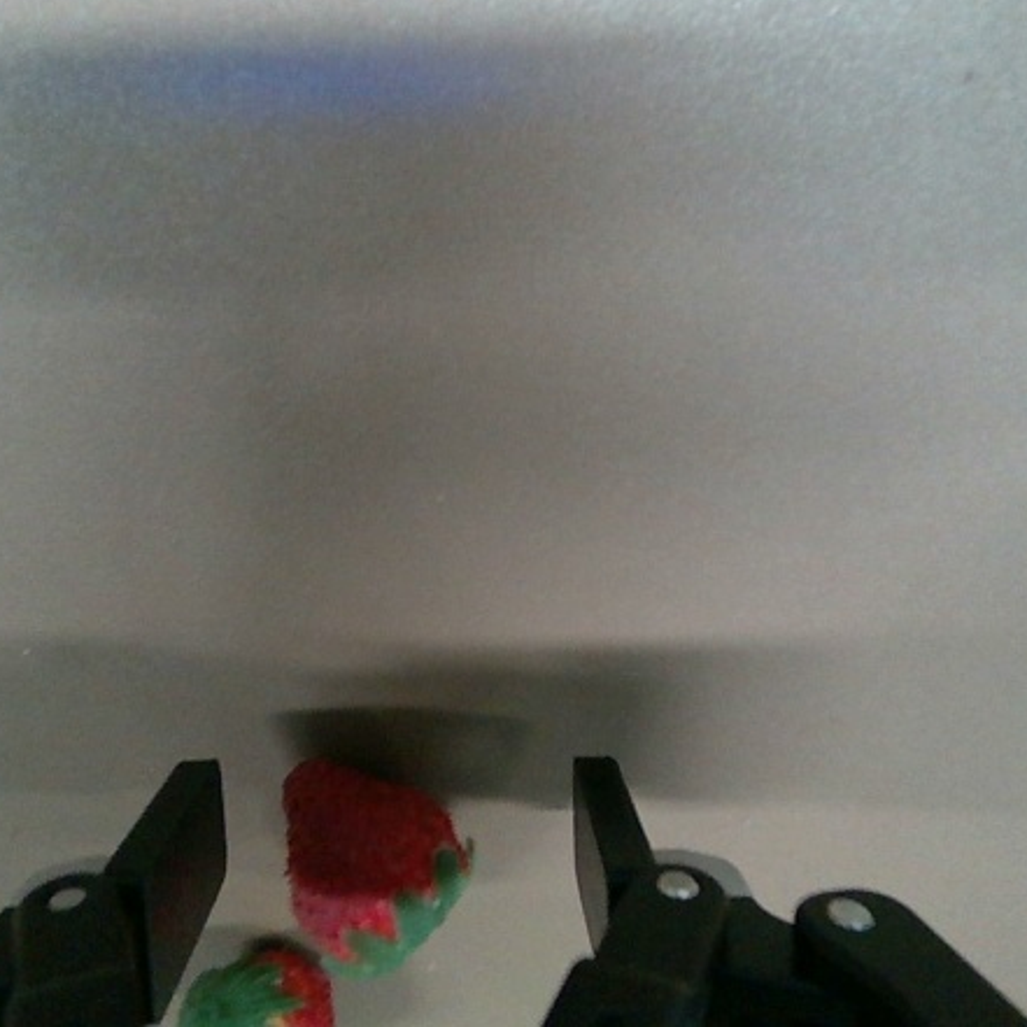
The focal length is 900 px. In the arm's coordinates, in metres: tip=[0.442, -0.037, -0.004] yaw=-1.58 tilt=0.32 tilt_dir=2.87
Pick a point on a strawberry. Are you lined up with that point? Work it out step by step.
Strawberry: at (376, 858)
Going straight down, the gripper lands at: (398, 799)
Gap right in the image ≈ -0.002 m
Gap up in the image ≈ 0.002 m
Image right, in the arm's axes = (cos(yaw), sin(yaw)) = (cos(-1.58), sin(-1.58)) = (-0.009, -1.000)
Image up, in the arm's axes = (-sin(yaw), cos(yaw)) = (1.000, -0.009)
Move = gap right × image right + gap up × image up = -0.002 × (-0.009, -1.000) + 0.002 × (1.000, -0.009) = (0.002, 0.002) m
New position = tip + move = (0.442, -0.037) + (0.002, 0.002) = (0.444, -0.035) m
Length of the move = √(0.002² + 0.002²) = 0.003 m
Lined up (within 0.02 m)? 0.003 < 0.02, so yes
